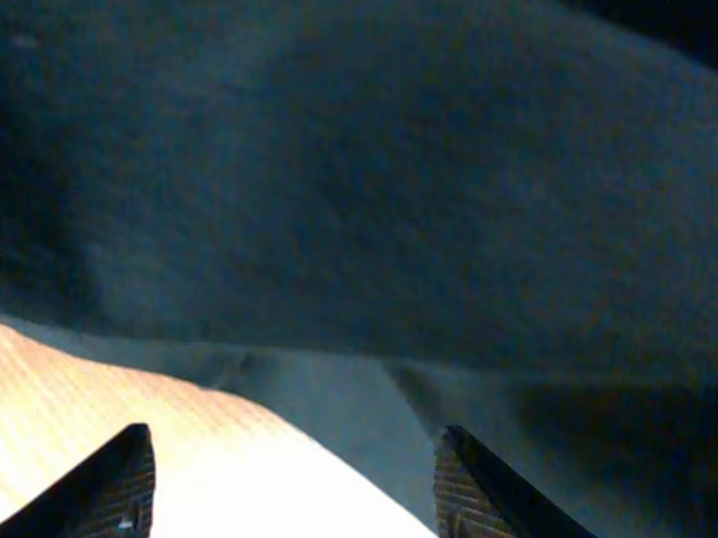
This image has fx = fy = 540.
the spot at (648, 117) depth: 16.0 centimeters.
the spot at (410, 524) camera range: 17.9 centimeters.
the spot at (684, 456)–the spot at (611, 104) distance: 9.8 centimeters.
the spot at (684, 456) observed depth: 14.9 centimeters.
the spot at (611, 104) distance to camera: 16.2 centimeters.
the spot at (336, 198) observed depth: 17.1 centimeters.
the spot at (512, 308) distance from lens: 16.4 centimeters.
